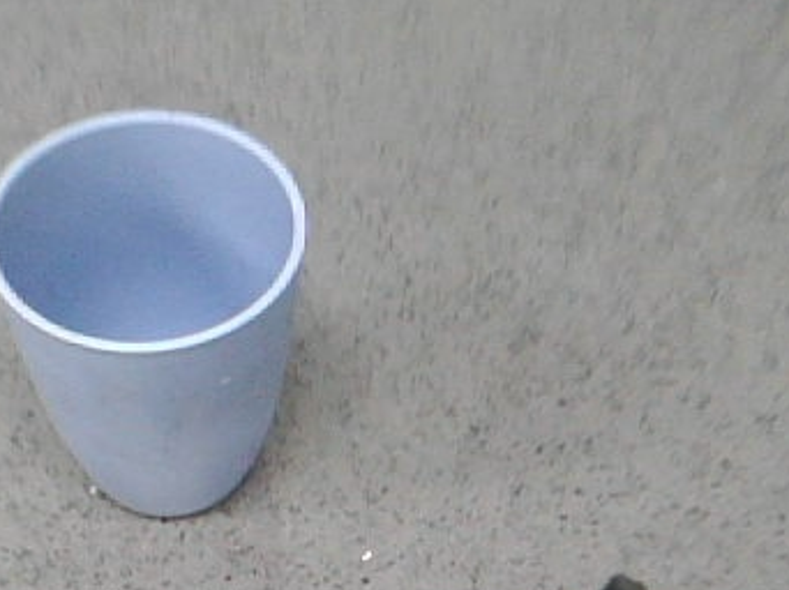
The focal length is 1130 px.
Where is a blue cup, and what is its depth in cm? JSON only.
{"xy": [141, 233], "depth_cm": 32.8}
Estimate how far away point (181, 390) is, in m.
0.271
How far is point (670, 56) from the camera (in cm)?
46.5
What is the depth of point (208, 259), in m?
0.332
